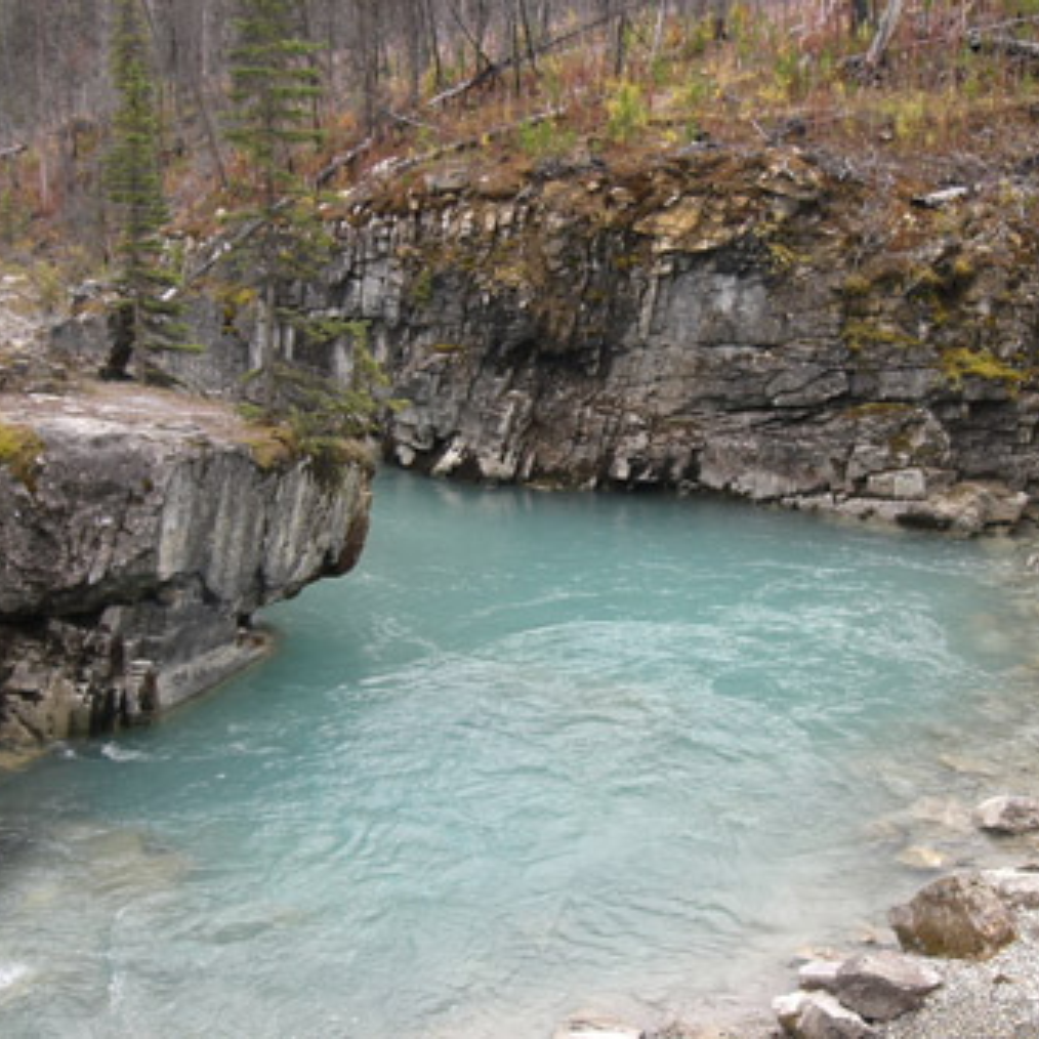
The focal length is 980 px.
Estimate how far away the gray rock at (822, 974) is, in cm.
828.9
